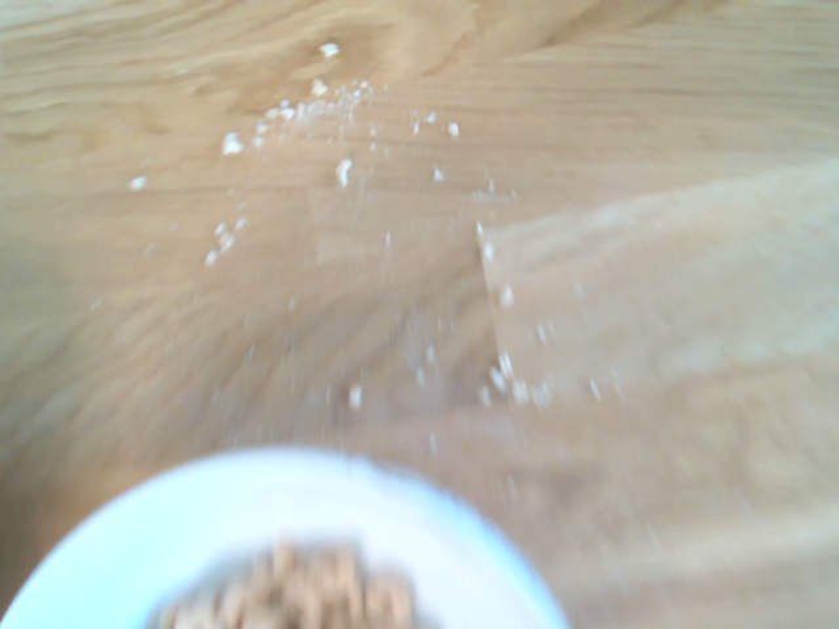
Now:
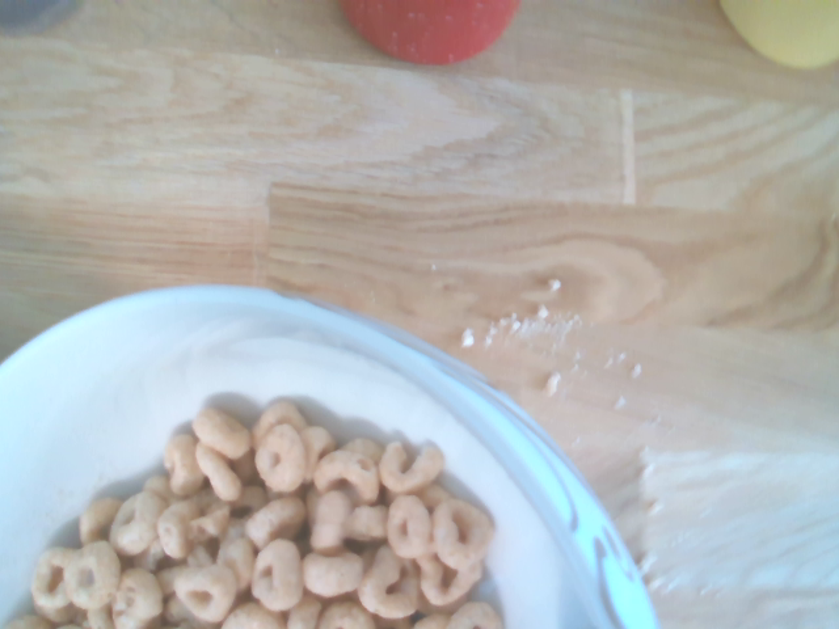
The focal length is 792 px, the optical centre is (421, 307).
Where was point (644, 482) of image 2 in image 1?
[485, 269]
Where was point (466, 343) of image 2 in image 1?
[230, 150]
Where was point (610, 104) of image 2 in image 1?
out of view
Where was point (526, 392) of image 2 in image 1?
[314, 192]
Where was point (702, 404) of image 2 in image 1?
[551, 152]
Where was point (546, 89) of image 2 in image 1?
out of view
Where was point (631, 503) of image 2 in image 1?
[472, 299]
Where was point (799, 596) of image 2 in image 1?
[735, 378]
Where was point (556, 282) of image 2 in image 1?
[331, 46]
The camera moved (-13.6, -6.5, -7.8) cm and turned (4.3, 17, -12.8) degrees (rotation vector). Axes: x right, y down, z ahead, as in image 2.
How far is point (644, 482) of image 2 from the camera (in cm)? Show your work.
Same point in image 1: (485, 269)
Lens distortion: small
Without the rotation = (485, 269) rotated by (-4.3, -17, 12.8) degrees = (249, 317)
Shift in x = 249 − 644 = -395 px
Pixels from centre = 249 − 421 = -172 px
Depth = (focal length × move right − pixels from centre × move ahead) ÷ shift = (792 × (-13.6) − (-172) × (-7.8)) ÷ (-395) = (-10771.2 − 1341.6) ÷ (-395) = -12112.8 ÷ (-395) = 30.7 cm
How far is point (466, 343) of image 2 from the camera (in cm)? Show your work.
Same point in image 1: (230, 150)
Lens distortion: small
Without the rotation = (230, 150) rotated by (-4.3, -17, 12.8) degrees = (0, 126)
Shift in x = 0 − 466 = -466 px
Pixels from centre = 0 − 421 = -421 px
Depth = (focal length × move right − pixels from centre × move ahead) ÷ shift = (792 × (-13.6) − (-421) × (-7.8)) ÷ (-466) = (-10771.2 − 3283.8) ÷ (-466) = -14055 ÷ (-466) = 30.2 cm
